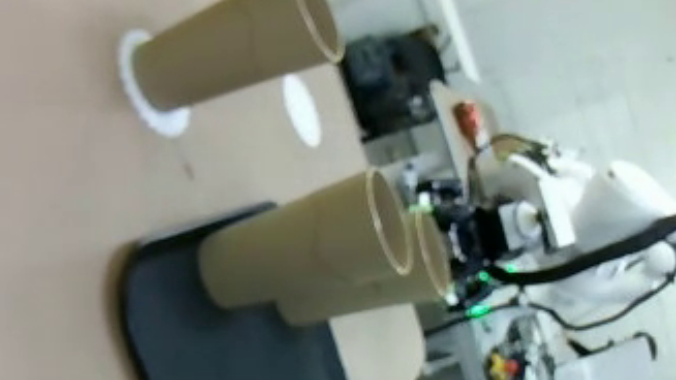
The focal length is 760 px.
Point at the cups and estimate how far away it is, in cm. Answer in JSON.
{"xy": [234, 34], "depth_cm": 55.0}
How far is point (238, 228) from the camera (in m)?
0.60
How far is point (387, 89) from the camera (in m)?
3.24
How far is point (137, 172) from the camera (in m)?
0.56
